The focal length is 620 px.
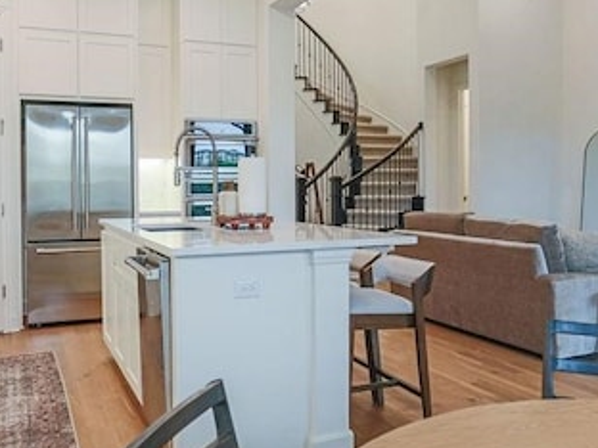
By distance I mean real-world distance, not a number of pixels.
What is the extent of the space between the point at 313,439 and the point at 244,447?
0.99 feet

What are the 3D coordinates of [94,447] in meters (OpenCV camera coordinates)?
(-0.96, 1.04, 2.88)

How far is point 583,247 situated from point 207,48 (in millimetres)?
3651

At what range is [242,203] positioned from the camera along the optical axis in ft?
11.5

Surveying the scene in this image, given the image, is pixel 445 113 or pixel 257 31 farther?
pixel 445 113

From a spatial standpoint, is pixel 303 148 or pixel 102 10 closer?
pixel 102 10

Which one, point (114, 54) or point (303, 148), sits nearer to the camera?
point (114, 54)

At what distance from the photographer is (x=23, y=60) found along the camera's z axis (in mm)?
5068

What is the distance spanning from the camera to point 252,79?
6.02 m

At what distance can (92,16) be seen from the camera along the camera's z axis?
5.33 metres

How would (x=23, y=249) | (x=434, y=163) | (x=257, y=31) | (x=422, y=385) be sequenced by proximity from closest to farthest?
(x=422, y=385) < (x=23, y=249) < (x=257, y=31) < (x=434, y=163)

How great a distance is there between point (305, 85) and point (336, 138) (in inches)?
37.7

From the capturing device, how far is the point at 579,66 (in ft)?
23.8

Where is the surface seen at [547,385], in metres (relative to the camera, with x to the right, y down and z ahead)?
(0.60, 0.39, 1.55)

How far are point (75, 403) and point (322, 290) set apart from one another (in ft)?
5.62

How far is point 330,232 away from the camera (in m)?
3.07

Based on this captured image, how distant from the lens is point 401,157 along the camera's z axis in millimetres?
8856

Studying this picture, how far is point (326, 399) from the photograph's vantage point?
8.87 feet

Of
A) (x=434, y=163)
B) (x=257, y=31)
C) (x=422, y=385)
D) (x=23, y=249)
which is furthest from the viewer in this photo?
(x=434, y=163)

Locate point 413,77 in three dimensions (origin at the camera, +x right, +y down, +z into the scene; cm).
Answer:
(162, -212, 897)

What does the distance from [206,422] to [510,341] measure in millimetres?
2721

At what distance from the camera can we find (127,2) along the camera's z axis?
215 inches

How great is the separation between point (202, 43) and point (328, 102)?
3740mm
